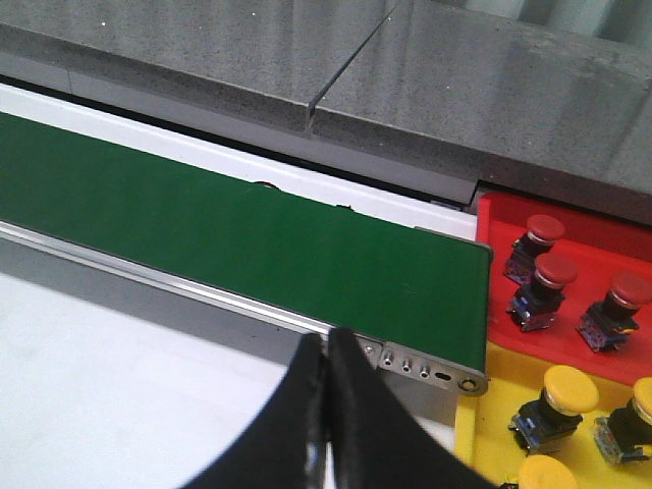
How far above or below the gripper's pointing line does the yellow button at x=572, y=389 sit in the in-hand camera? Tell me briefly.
Just 16.0 cm down.
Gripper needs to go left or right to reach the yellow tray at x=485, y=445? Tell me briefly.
Easy: right.
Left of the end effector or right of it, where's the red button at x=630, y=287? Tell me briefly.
Easy: right.
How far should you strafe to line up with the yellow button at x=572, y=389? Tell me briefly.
Around 17.3 cm to the right.
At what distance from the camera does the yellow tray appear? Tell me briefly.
Its depth is about 40.2 cm.
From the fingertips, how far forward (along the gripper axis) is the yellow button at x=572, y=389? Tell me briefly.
20.2 cm.
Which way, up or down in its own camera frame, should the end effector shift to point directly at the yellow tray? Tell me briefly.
Down, as the camera sees it.
